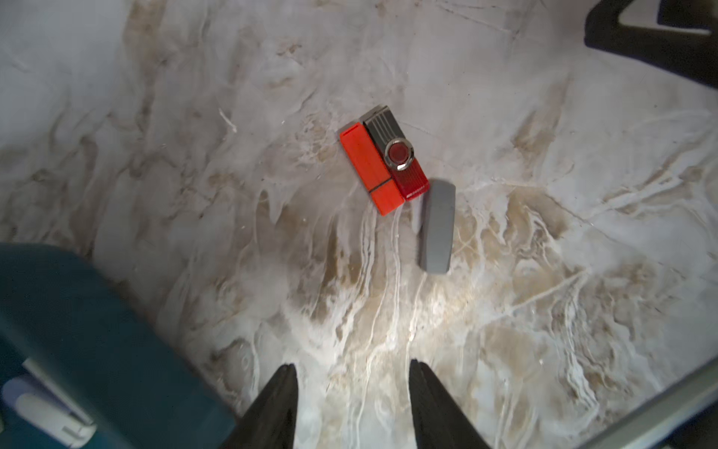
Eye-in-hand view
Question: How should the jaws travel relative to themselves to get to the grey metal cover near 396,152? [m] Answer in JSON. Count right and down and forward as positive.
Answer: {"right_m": 0.025, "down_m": -0.058, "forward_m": 0.096}

